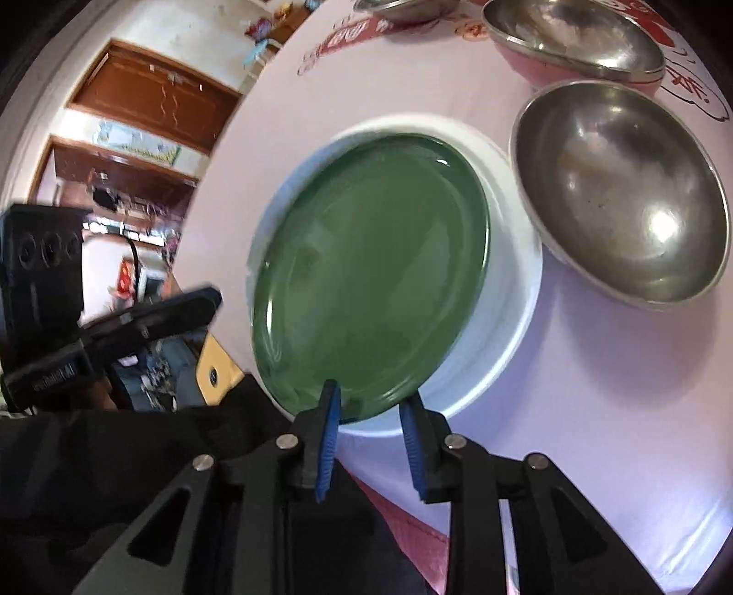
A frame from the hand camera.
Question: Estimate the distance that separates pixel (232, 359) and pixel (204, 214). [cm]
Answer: 26.7

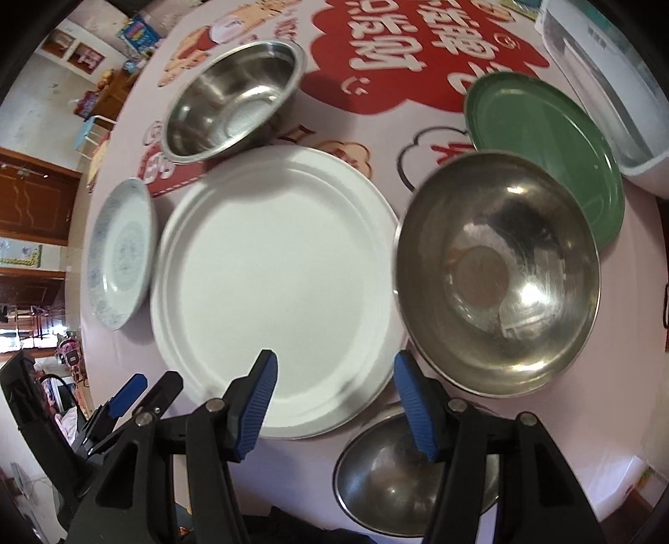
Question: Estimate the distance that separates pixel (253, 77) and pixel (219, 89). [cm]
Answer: 4.0

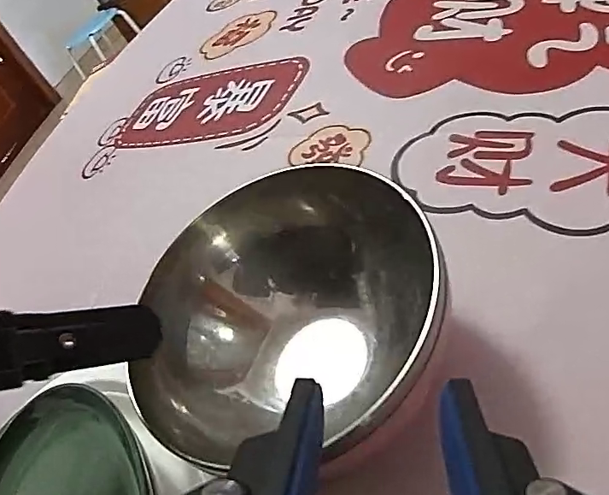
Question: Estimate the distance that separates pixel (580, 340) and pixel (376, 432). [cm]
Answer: 9.6

